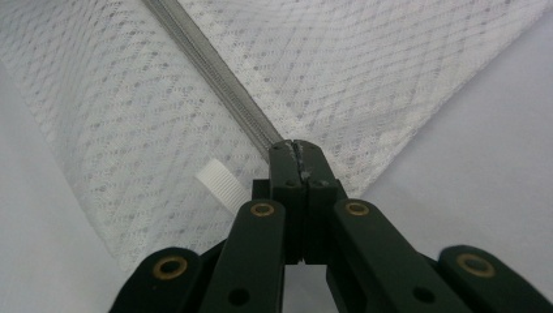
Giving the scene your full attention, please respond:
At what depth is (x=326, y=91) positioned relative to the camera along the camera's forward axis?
0.398 ft

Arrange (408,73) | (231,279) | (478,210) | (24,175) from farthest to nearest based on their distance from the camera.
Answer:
(24,175), (408,73), (478,210), (231,279)

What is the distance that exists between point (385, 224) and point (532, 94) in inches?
3.57

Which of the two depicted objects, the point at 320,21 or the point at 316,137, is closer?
the point at 316,137

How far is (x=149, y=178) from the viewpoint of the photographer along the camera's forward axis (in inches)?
4.10

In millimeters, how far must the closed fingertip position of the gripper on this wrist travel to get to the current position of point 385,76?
56

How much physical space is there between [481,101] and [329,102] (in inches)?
2.29

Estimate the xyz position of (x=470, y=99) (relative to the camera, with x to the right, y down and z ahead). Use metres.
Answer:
(0.075, -0.022, 0.108)

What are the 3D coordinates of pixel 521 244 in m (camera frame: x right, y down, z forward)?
(0.080, 0.028, 0.091)

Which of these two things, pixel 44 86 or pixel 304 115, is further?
pixel 44 86

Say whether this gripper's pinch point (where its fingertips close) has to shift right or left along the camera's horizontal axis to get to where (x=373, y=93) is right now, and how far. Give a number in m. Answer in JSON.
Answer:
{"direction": "right", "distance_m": 0.031}

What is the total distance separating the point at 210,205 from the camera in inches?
3.84

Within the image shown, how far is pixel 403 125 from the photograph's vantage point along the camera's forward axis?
0.358ft

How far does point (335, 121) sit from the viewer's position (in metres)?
0.101

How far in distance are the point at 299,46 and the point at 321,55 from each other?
0.011m

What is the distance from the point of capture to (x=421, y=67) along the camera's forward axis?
0.382ft

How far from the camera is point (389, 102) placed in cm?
11.3

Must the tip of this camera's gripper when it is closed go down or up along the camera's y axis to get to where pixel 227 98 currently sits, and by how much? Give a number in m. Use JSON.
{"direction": "up", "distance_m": 0.032}

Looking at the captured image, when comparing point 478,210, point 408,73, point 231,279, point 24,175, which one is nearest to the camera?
point 231,279

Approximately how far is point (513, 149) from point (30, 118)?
22.0cm

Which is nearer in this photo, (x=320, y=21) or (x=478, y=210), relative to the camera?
(x=478, y=210)

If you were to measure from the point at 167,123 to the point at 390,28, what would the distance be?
0.104 metres

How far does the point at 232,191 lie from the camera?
9.7cm

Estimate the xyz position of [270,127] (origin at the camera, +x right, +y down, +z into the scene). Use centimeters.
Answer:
(-0.2, -1.1, 10.4)

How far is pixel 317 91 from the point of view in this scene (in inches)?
4.81

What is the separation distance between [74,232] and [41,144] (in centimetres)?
5.3

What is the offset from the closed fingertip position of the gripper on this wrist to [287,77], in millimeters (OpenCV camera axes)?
(-4, -44, 14)
